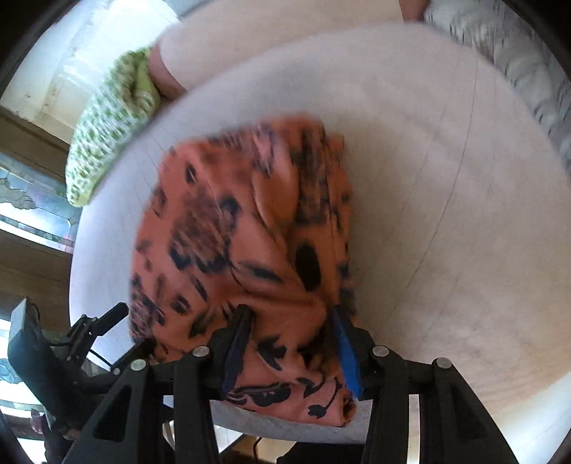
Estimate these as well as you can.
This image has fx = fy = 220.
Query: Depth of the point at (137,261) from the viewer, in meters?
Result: The depth of the point at (137,261) is 0.198 m.
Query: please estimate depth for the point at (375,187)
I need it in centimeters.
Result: Relative to the camera, the point at (375,187) sits at a depth of 19.5 cm.
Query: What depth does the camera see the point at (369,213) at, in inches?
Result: In camera coordinates, the point at (369,213) has a depth of 7.6 in.
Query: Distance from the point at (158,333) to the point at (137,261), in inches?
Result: The real-world distance between the point at (137,261) and the point at (158,333) is approximately 3.4 in.
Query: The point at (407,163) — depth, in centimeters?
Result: From the viewpoint of this photo, the point at (407,163) is 18.7 cm away.
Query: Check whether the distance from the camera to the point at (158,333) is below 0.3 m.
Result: yes
